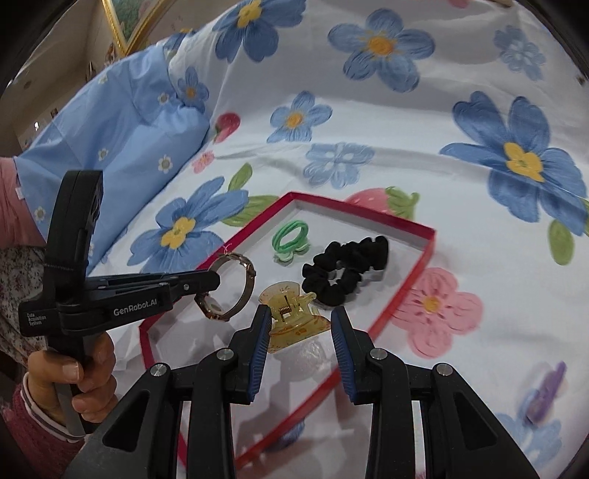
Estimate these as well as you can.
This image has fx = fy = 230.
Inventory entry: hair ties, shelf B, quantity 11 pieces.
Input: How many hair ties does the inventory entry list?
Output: 11 pieces
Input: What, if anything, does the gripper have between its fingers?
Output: It has a translucent yellowish, amber-coloured object at its fingertips.
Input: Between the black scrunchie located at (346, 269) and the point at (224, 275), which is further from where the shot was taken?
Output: point at (224, 275)
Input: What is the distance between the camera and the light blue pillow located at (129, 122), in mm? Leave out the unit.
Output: 518
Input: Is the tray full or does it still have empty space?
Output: It still has empty space.
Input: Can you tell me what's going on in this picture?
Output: A hand-held gripper reaches over a red-rimmed white tray of small accessories on a flowery bedspread, while a hand grips a black handle at the left.
